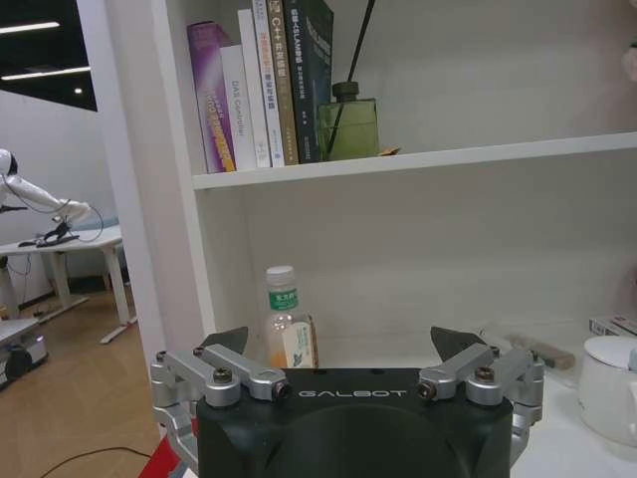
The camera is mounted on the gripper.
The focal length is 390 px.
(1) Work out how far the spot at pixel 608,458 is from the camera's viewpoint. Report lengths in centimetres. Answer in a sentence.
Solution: From the viewpoint of this photo, the spot at pixel 608,458 is 42.6 centimetres away.
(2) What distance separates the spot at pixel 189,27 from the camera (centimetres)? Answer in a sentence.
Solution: The range from the camera to the spot at pixel 189,27 is 53.3 centimetres.
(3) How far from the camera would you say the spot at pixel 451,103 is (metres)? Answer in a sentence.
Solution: Measured from the camera, the spot at pixel 451,103 is 0.697 metres away.
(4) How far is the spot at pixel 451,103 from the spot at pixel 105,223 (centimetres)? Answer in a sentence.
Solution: A straight line from the spot at pixel 451,103 to the spot at pixel 105,223 would be 330.0 centimetres long.
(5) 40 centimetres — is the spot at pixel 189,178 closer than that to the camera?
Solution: no
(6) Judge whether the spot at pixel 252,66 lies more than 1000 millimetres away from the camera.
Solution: no
